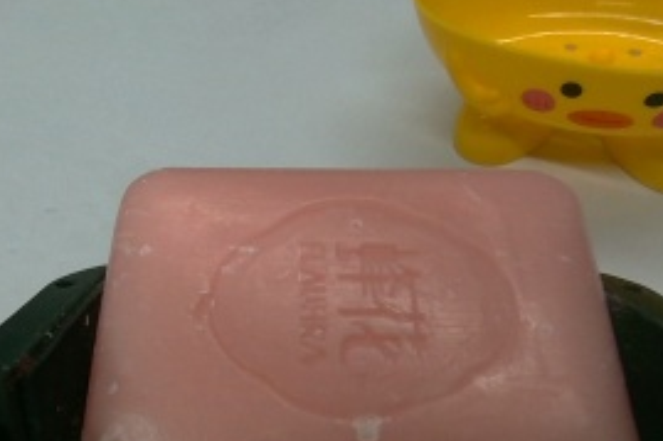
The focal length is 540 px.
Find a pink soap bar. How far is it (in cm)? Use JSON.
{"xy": [356, 346], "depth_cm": 7.5}
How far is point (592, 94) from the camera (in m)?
0.15
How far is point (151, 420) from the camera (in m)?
0.07
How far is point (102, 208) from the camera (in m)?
0.22
